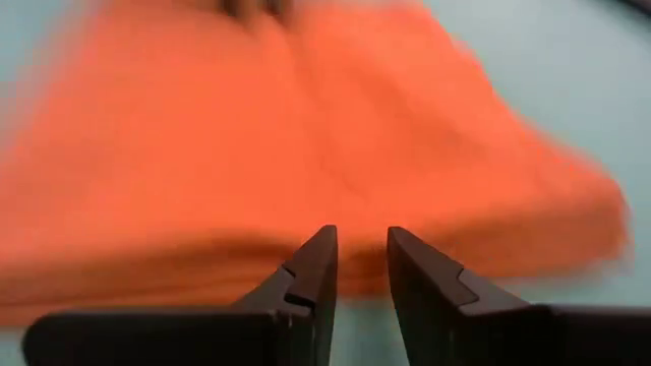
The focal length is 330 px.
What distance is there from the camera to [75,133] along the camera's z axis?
126mm

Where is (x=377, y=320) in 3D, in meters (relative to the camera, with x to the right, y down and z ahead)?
(0.018, 0.049, 0.117)

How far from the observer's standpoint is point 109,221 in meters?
0.106

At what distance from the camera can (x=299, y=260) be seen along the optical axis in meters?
0.077

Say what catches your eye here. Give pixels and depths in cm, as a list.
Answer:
- towel (304,153): 13.9 cm

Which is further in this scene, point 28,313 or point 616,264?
point 616,264

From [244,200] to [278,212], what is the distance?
0.043 ft

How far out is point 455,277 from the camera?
2.70 inches

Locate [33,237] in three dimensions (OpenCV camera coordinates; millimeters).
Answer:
(-90, 16, 100)

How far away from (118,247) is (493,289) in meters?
0.105

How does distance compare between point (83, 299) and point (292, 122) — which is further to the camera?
point (292, 122)

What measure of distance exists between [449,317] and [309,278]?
1.11 inches

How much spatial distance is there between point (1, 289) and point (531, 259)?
181 millimetres

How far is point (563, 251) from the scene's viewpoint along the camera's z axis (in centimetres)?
13.3

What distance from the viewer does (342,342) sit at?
11.3cm

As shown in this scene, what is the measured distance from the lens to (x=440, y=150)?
5.71 inches

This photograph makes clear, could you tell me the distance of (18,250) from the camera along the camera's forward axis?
0.320 feet
